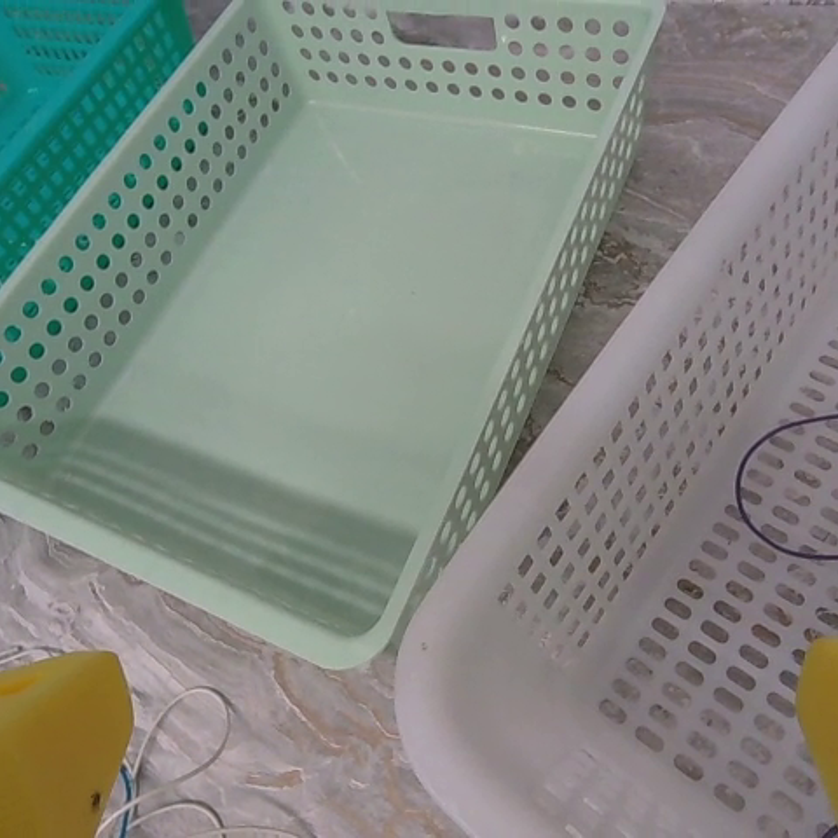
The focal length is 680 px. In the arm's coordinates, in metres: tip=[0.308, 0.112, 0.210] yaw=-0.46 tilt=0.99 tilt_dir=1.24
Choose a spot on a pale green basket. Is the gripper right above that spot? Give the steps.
Pale green basket: pixel (250, 383)
Going straight down, the gripper lands at: (548, 752)
Gap right in the picture ≈ -0.151 m
Gap up in the picture ≈ 0.190 m
Picture right, in the arm's axes = (cos(yaw), sin(yaw)) = (cos(-0.46), sin(-0.46)) = (0.896, -0.444)
Picture up, in the arm's axes = (-sin(yaw), cos(yaw)) = (0.444, 0.896)
Move = gap right × picture right + gap up × picture up = -0.151 × (0.896, -0.444) + 0.190 × (0.444, 0.896) = (-0.051, 0.237) m
Goal = tip + move = (0.308, 0.112) + (-0.051, 0.237) = (0.257, 0.349) m
Length of the move = √((-0.051)² + 0.237²) = 0.242 m
Lined up (within 0.02 m)? 0.242 ≥ 0.02, so no
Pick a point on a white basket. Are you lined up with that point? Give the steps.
White basket: pixel (603, 653)
Going straight down, the gripper lands at: (548, 752)
Gap right in the picture ≈ 0.020 m
Gap up in the picture ≈ 0.039 m
Picture right, in the arm's axes = (cos(yaw), sin(yaw)) = (cos(-0.46), sin(-0.46)) = (0.896, -0.444)
Picture up, in the arm's axes = (-sin(yaw), cos(yaw)) = (0.444, 0.896)
Move = gap right × picture right + gap up × picture up = 0.020 × (0.896, -0.444) + 0.039 × (0.444, 0.896) = (0.035, 0.026) m
Goal = tip + move = (0.308, 0.112) + (0.035, 0.026) = (0.343, 0.138) m
Length of the move = √(0.035² + 0.026²) = 0.044 m
Lined up (within 0.02 m)? 0.044 ≥ 0.02, so no
